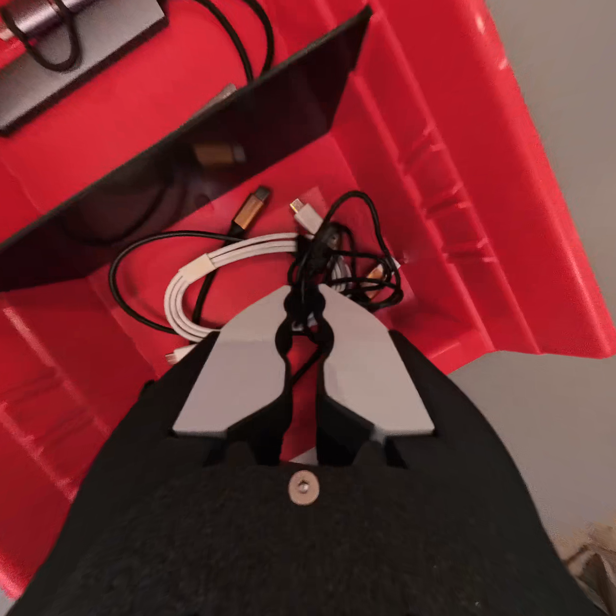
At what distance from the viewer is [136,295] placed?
17.4 cm

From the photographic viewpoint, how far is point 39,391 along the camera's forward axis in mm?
119

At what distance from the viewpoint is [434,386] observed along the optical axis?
0.241ft

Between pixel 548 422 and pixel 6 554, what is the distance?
304mm

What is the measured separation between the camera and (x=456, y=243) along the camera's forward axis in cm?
11.4

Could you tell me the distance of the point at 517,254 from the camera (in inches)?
3.54

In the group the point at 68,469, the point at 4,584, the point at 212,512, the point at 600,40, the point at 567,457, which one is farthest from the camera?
the point at 567,457

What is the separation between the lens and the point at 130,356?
0.171m

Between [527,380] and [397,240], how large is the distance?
147mm

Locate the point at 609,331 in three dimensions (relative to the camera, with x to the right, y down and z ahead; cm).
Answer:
(9.1, 0.7, 7.8)

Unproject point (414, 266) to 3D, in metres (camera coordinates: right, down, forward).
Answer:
(0.064, -0.025, 0.156)

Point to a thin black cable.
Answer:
[301,280]

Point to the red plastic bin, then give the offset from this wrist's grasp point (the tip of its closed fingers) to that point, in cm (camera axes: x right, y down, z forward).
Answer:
[466, 166], offset (5.6, -3.8, -5.4)

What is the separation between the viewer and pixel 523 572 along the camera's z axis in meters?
0.040

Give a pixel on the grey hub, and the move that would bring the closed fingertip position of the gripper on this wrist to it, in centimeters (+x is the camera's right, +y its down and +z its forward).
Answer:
[30,16], offset (-14.2, -14.1, -0.9)

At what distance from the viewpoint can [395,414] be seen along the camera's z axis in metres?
0.066

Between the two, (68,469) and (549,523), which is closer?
(68,469)

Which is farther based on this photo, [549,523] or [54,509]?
[549,523]

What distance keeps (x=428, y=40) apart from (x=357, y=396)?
107 millimetres

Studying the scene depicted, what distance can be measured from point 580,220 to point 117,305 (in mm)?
316
